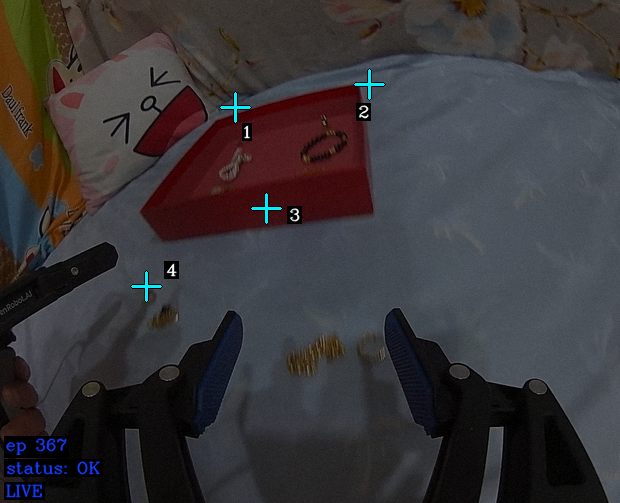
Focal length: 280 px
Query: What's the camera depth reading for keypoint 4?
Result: 263 mm
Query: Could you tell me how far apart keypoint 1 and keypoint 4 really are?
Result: 449 mm
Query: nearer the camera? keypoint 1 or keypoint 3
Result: keypoint 3
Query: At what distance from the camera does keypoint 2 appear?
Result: 411 mm
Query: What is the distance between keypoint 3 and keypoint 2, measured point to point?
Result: 321 mm
